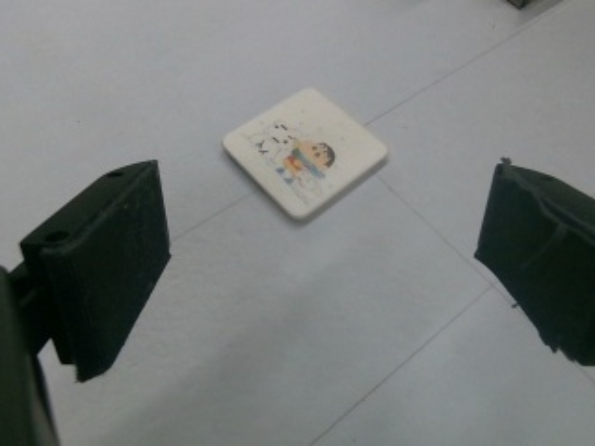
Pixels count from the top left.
Q1. Which of pixel (23, 160) and pixel (508, 26) is at the greater distance from the camera?
1. pixel (508, 26)
2. pixel (23, 160)
A1. 1.

Q2. Not the pixel distance, the real one: how far is pixel (341, 216) from pixel (508, 26)?
1. 330 mm
2. 164 mm
A2. 2.

Q3. what's the real distance the square tile seen at (307, 151) to pixel (270, 374)
1. 51 mm
2. 28 mm
3. 96 mm
4. 15 mm
A3. 3.

Q4. Pixel (134, 368) from pixel (274, 138), distance?
1. 1091 mm
2. 111 mm
3. 510 mm
4. 238 mm
A4. 2.

Q5. the depth at pixel (274, 138)?
1. 187 mm
2. 368 mm
A5. 1.

